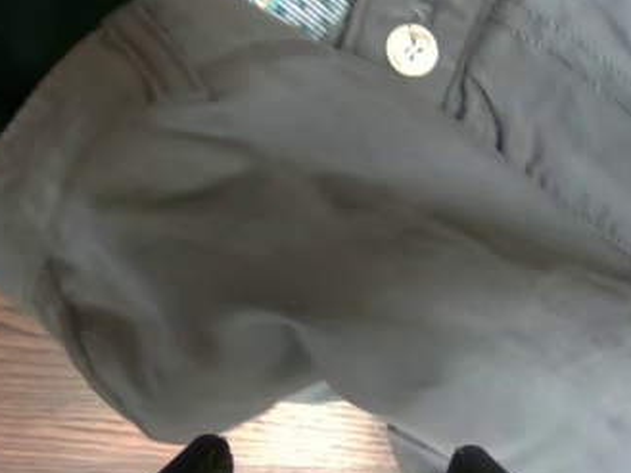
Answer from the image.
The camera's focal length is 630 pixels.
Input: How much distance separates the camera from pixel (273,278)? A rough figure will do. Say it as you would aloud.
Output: Twelve centimetres
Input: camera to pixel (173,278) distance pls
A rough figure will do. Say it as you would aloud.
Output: Twelve centimetres
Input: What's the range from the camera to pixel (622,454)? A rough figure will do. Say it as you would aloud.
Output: Thirteen centimetres
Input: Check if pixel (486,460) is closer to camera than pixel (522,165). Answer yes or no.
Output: Yes
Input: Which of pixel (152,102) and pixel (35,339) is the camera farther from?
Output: Pixel (35,339)
